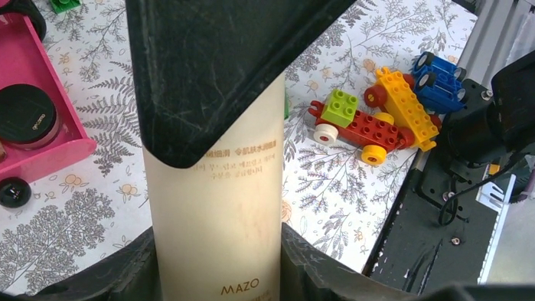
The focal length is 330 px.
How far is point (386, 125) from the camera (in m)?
0.39
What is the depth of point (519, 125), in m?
0.31
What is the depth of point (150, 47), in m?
0.07
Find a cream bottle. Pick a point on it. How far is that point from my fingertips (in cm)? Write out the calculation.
Where the fingertips would meet: at (225, 228), depth ≈ 14.9 cm
Cream bottle: at (216, 198), depth ≈ 8.7 cm
Ahead = object depth − fingertip depth = 8.7 − 14.9 = -6.2 cm
Right of the fingertips ≈ -0.2 cm
Down from the fingertips ≈ -1.6 cm
Distance = √(ahead² + right² + down²) = √((-6.2)² + (-0.2)² + (-1.6)²) = 6.4 cm
